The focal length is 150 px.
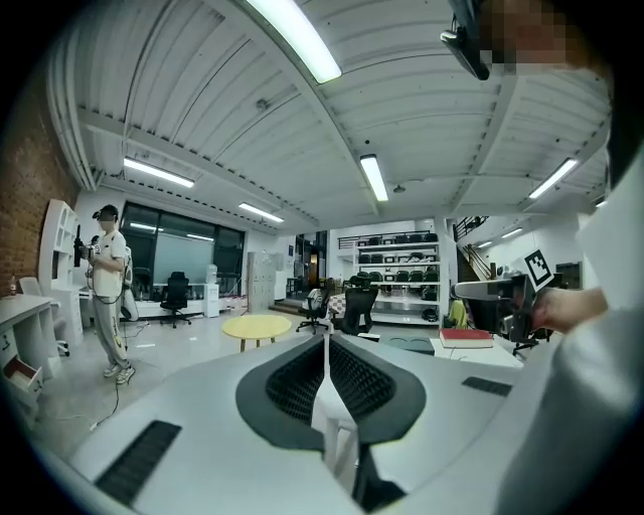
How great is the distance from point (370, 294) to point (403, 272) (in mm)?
1631

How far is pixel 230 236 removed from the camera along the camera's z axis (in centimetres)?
446.3

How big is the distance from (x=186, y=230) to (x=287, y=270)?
3.478m

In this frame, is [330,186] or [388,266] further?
[388,266]

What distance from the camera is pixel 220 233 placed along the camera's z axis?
4.164 m

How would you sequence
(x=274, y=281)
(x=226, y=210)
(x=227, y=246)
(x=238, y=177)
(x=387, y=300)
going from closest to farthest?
(x=238, y=177)
(x=387, y=300)
(x=226, y=210)
(x=227, y=246)
(x=274, y=281)

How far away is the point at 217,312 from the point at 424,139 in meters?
5.350

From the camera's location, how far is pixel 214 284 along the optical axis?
3364mm

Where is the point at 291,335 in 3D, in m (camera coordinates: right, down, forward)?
(-0.637, 1.446, 2.676)

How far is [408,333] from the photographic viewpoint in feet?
8.784

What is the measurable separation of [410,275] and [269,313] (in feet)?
12.831

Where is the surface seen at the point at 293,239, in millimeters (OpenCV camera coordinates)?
(-1248, -778, 5907)

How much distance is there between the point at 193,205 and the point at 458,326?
22.918 feet

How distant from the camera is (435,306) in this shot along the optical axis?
10.702ft

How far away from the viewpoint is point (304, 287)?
537.6cm

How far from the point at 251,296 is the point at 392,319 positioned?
390.2 centimetres

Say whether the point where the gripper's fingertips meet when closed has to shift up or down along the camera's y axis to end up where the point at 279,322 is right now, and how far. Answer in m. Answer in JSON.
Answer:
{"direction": "down", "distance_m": 0.528}

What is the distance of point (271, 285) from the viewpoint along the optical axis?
4.901 metres

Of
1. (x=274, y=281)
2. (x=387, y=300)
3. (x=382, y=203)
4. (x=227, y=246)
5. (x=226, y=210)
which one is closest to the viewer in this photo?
(x=387, y=300)

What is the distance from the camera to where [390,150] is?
179.7 cm

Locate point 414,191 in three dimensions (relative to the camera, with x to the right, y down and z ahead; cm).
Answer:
(187.5, -143.2, 277.4)

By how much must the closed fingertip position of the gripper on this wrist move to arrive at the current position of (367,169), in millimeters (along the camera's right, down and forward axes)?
(560, -1248, 1690)

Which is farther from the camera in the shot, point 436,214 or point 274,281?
point 274,281

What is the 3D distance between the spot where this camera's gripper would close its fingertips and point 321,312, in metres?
3.015

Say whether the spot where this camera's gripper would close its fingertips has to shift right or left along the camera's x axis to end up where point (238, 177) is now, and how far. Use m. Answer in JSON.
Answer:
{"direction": "left", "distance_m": 1.597}

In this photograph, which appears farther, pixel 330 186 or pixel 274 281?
pixel 274 281

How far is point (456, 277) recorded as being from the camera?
4.167m
